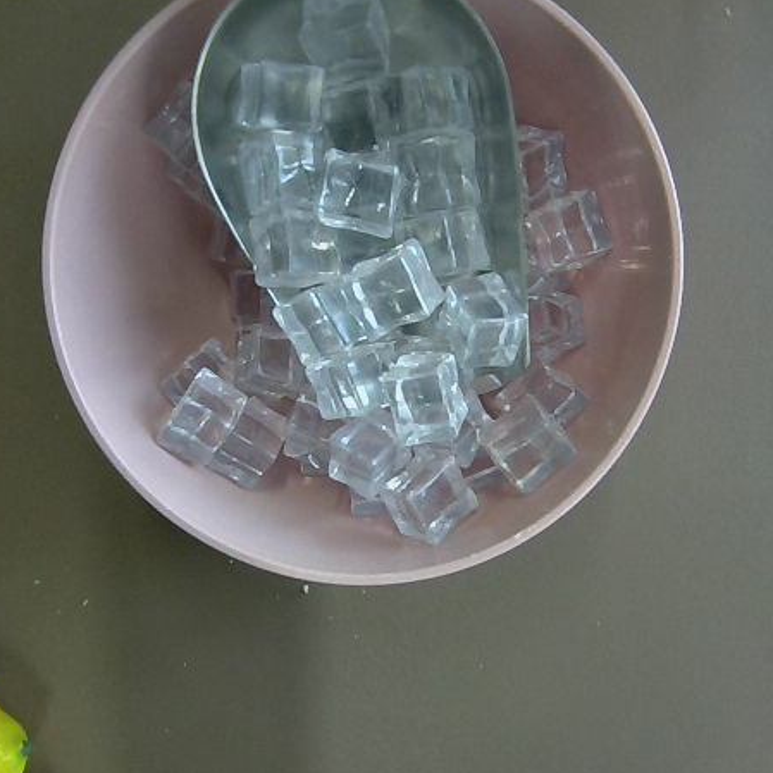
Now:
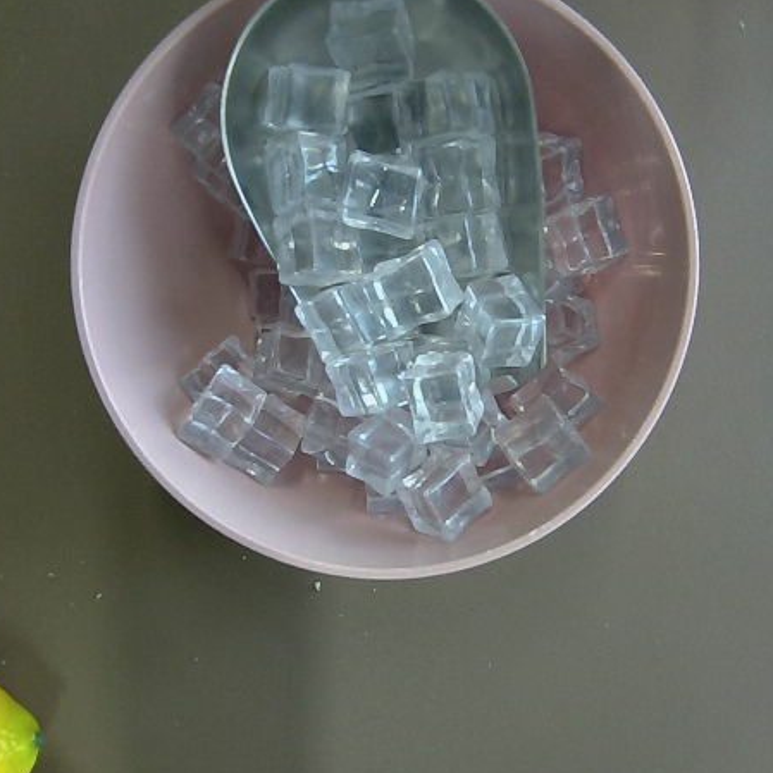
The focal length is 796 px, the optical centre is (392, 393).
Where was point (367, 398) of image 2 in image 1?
[348, 401]
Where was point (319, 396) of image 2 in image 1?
[301, 399]
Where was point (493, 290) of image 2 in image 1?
[474, 288]
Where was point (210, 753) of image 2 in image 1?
[201, 759]
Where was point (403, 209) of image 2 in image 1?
[381, 207]
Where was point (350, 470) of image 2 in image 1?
[333, 474]
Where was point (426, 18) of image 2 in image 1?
[401, 11]
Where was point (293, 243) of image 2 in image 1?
[269, 244]
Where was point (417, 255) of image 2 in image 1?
[395, 255]
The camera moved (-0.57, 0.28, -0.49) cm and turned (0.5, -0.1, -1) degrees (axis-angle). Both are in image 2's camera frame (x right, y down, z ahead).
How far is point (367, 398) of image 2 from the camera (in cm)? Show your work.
Same point in image 1: (348, 401)
Lens distortion: small
Without the rotation = (348, 401) rotated by (-0.5, 0.1, 1) degrees = (349, 407)
Disparity in x = 349 - 367 = -18 px
Pixels from centre = 349 - 392 = -43 px
Depth = (focal length × move right - pixels from centre × move ahead) / disparity = (796 × (-0.57) - (-43) × (-0.49)) / (-18) = (-453.72 - 21.07) / (-18) = -474.79 / (-18) = 26.4 cm
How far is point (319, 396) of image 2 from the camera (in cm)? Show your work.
Same point in image 1: (301, 399)
Lens distortion: small
Without the rotation = (301, 399) rotated by (-0.5, 0.1, 1) degrees = (302, 404)
Disparity in x = 302 - 319 = -17 px
Pixels from centre = 302 - 392 = -90 px
Depth = (focal length × move right - pixels from centre × move ahead) / disparity = (796 × (-0.57) - (-90) × (-0.49)) / (-17) = (-453.72 - 44.1) / (-17) = -497.82 / (-17) = 29.3 cm
